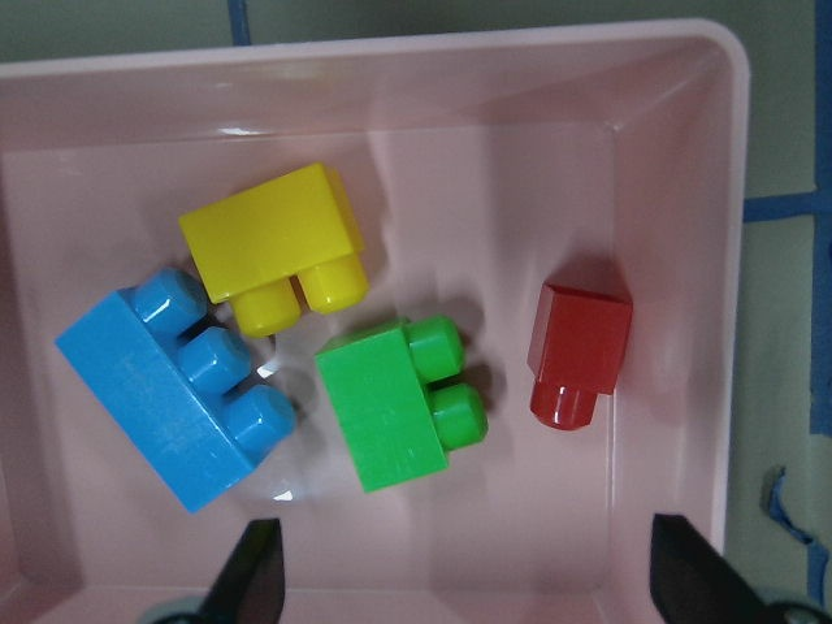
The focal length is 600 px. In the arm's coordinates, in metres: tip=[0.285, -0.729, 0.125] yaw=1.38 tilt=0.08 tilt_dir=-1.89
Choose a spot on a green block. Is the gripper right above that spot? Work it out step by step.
Green block: pixel (403, 423)
Spot straight below the gripper: (465, 428)
Offset right in the picture ~ -0.025 m
Offset up in the picture ~ 0.003 m
Picture right, in the arm's axes = (cos(yaw), sin(yaw)) = (cos(1.38), sin(1.38)) = (0.190, 0.982)
Picture up, in the arm's axes = (-sin(yaw), cos(yaw)) = (-0.982, 0.190)
Move = offset right * picture right + offset up * picture up = -0.025 * (0.190, 0.982) + 0.003 * (-0.982, 0.190) = (-0.008, -0.024) m
New position = tip + move = (0.285, -0.729) + (-0.008, -0.024) = (0.277, -0.753) m
Length of the move = sqrt((-0.008)**2 + (-0.024)**2) = 0.025 m
Lined up (within 0.02 m)? 0.025 >= 0.02, so no
